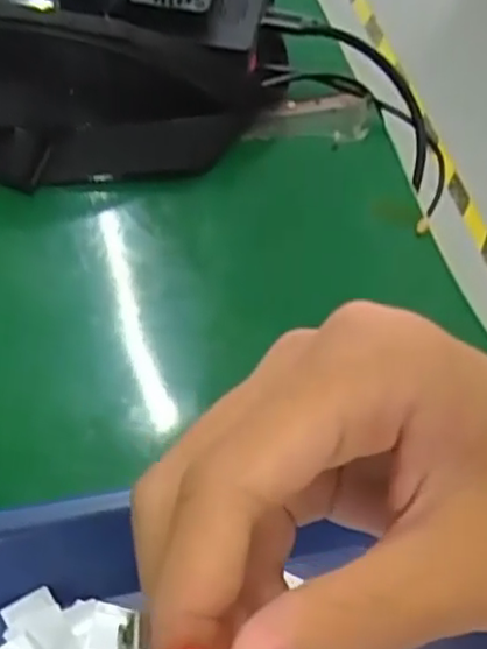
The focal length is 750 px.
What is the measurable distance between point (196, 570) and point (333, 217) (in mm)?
301

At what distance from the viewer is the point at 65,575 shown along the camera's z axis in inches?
10.62

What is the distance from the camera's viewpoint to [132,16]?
0.399 m

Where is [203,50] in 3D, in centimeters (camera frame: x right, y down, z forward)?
(-2.2, -13.5, 40.5)

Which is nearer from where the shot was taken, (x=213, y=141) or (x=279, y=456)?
(x=279, y=456)

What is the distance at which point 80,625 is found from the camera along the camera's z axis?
0.263m

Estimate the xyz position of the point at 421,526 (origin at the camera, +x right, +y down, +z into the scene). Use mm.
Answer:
(35, 39, 147)

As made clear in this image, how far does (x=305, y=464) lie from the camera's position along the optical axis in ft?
0.458

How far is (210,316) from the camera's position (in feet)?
1.296

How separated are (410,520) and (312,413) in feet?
0.104

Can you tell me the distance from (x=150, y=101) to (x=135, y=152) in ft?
0.086

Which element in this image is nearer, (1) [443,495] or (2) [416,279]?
(1) [443,495]

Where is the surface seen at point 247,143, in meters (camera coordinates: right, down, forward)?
(0.001, -0.095, 0.431)

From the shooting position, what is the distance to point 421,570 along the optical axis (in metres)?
0.138

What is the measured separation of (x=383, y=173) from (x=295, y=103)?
0.070 m

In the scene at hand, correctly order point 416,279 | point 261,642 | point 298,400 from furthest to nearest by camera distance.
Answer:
point 416,279, point 298,400, point 261,642

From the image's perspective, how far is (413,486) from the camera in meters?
0.152

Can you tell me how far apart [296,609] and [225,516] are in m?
0.021

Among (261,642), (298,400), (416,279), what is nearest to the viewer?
(261,642)

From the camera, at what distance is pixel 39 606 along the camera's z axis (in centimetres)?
26.5

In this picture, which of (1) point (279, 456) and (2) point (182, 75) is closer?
(1) point (279, 456)

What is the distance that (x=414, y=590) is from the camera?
0.135 meters
